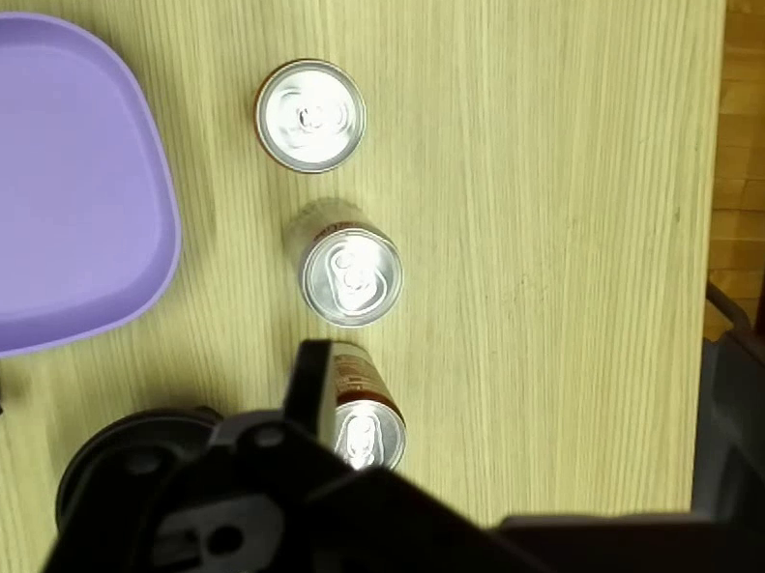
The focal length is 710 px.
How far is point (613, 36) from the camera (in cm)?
47.7
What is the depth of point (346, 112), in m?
0.352
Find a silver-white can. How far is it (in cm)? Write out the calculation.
Position in the image: (349, 266)
Endpoints: (304, 301), (377, 229)
Size in the image = sqrt((377 - 304)^2 + (301 - 229)^2) = 103 px
Actual size ≈ 5.4 cm
Distance = focal length * actual size / size in the image = 710 * 5.4 / 103 = 37.2 cm
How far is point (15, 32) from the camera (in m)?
0.389
